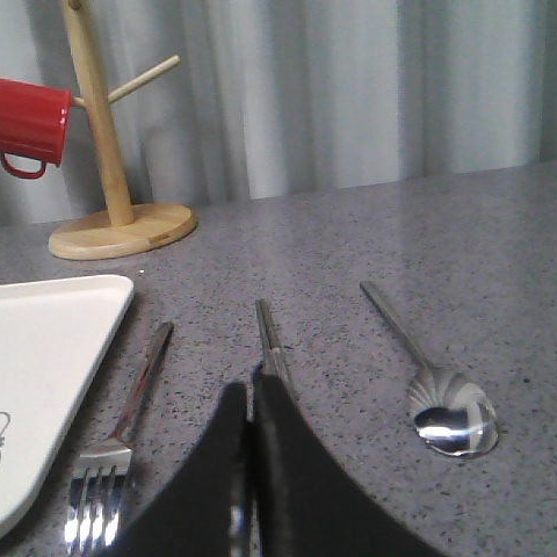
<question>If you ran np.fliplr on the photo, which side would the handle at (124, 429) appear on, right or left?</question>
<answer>right</answer>
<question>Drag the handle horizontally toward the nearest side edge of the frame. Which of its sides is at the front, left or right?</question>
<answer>left</answer>
